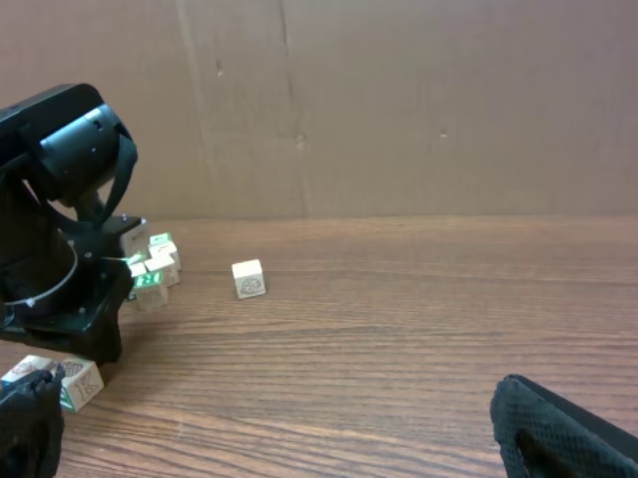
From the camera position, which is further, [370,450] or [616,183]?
[616,183]

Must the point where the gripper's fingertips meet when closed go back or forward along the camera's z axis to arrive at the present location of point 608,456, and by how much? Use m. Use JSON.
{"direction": "back", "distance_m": 0.028}

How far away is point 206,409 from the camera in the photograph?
330 millimetres

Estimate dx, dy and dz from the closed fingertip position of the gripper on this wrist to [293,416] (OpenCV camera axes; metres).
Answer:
(-0.012, 0.097, 0.224)

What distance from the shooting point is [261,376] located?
1.174 ft

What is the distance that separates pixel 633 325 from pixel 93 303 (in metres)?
0.432

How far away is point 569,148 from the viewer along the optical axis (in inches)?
21.48

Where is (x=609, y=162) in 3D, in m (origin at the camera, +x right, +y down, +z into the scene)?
(0.350, -0.093, 0.545)

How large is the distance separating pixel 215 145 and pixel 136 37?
184mm

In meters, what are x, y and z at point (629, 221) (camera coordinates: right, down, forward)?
(0.374, -0.022, 0.546)

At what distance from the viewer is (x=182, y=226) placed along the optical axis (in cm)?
66.9

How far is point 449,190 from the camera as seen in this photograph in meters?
0.598

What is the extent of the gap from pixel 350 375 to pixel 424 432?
0.244ft

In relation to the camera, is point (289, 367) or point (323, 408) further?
point (289, 367)

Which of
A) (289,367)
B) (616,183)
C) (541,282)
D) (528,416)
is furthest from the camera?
(616,183)

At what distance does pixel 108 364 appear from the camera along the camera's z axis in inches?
15.23

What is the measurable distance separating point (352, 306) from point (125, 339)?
0.755 ft

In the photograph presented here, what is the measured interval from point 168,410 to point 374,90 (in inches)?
17.31

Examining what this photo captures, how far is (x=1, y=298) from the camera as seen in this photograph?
0.267 metres

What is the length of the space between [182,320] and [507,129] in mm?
448

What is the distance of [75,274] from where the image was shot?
0.303 meters

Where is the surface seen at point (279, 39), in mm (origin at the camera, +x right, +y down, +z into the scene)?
(-51, -258, 551)

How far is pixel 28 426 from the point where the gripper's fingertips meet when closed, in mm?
51

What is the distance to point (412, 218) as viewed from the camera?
0.615m

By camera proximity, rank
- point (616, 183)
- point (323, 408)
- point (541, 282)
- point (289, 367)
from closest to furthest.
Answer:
point (323, 408) → point (289, 367) → point (541, 282) → point (616, 183)

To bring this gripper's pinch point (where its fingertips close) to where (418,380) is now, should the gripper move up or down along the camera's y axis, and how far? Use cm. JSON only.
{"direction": "down", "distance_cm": 7.5}

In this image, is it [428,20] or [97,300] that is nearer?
[97,300]
